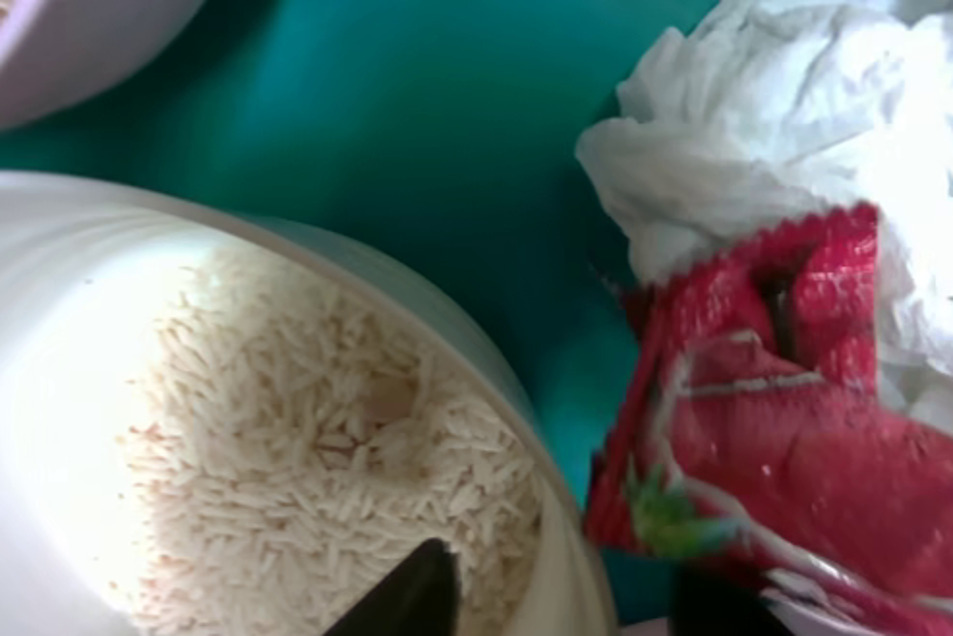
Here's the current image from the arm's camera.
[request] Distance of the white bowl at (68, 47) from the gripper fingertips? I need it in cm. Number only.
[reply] 9.1
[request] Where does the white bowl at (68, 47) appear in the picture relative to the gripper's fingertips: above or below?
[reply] above
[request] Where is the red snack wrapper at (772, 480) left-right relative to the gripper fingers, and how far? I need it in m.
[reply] 0.022 right
